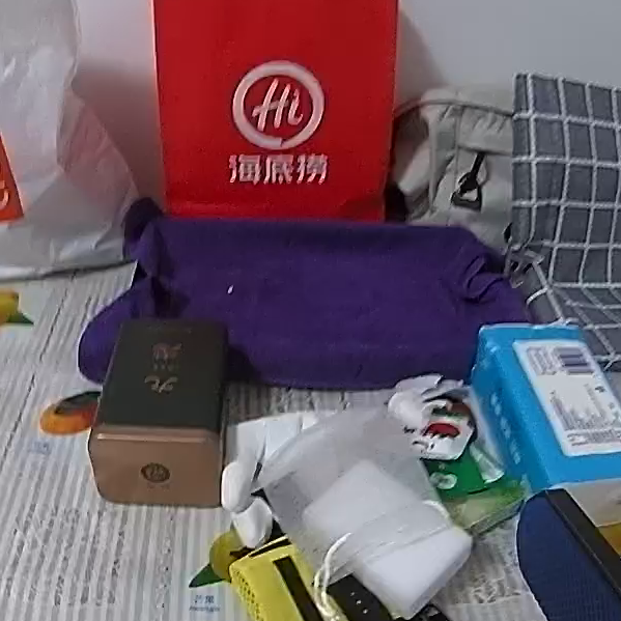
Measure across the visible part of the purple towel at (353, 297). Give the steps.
Real size ≈ 34.6 cm
Edges: (126, 291), (522, 302)
Apparent size = √((522 - 126)² + (302 - 291)²) = 396 px
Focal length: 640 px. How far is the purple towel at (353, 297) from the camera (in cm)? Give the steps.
Distance = focal length × real size / apparent size = 640 × 34.6 / 396 = 55.9 cm
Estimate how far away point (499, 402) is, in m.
0.430
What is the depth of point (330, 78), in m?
0.568
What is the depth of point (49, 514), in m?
0.387
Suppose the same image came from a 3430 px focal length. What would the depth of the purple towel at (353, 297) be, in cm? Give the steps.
Distance = focal length × real size / apparent size = 3430 × 34.6 / 396 = 299.7 cm
